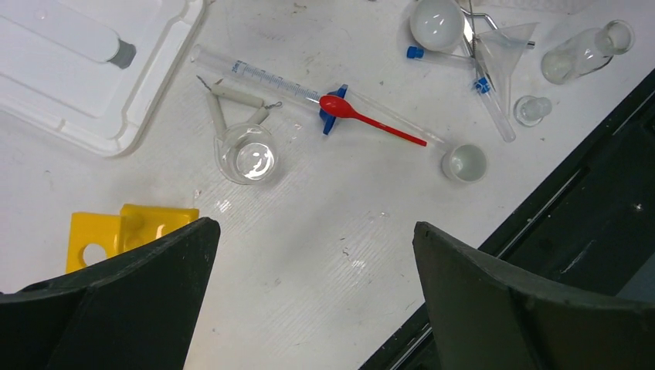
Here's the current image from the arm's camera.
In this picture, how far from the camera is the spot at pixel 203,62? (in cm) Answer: 36.5 centimetres, roughly.
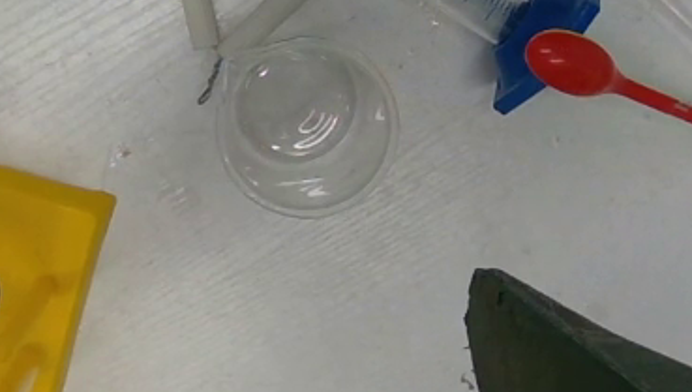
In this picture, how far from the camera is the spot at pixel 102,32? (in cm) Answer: 30.6 centimetres, roughly.
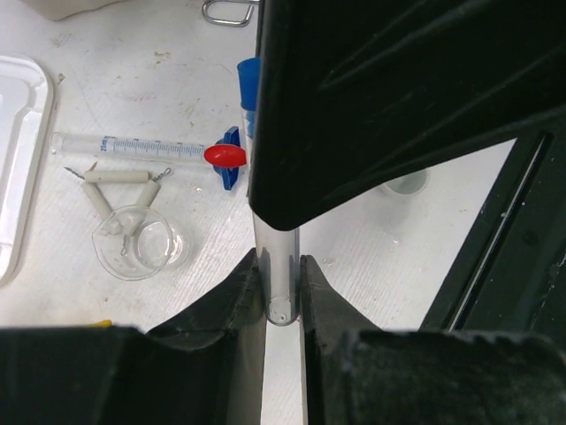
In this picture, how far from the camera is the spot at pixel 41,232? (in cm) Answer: 35.9 centimetres, roughly.
